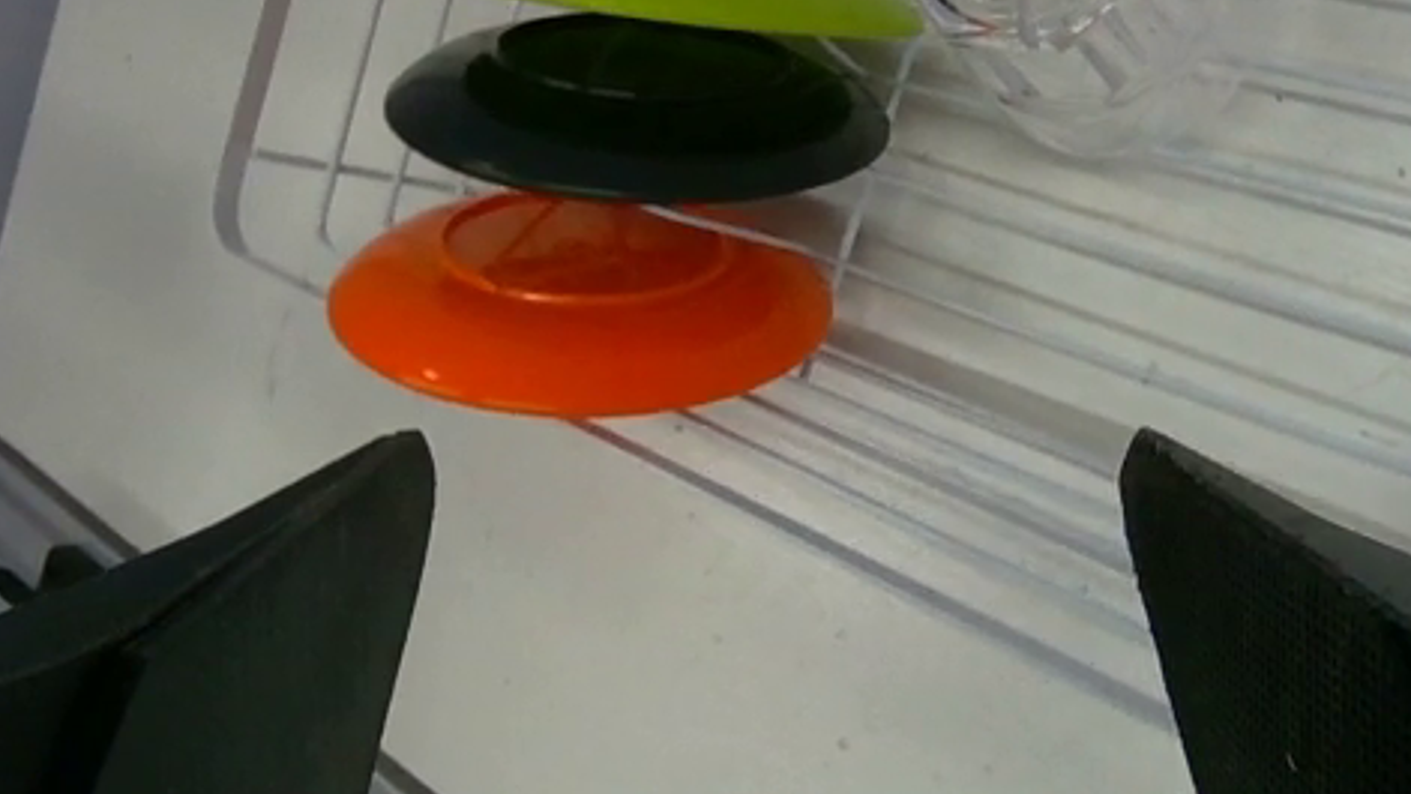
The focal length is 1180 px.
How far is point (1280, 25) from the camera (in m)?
0.34
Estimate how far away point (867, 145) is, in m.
0.33
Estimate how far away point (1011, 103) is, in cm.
30.6
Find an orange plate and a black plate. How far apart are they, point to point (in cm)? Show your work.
Orange plate: pixel (510, 301), depth ~ 31.5 cm
Black plate: pixel (579, 106), depth ~ 31.1 cm
Difference across the image ~ 5.5 cm
Depth difference = 31.5 - 31.1 = 0.4 cm
Distance = sqrt(difference across the image**2 + depth difference**2) = sqrt(5.5**2 + 0.4**2) = 5.5 cm
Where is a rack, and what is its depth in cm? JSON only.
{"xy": [1391, 295], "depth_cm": 31.8}
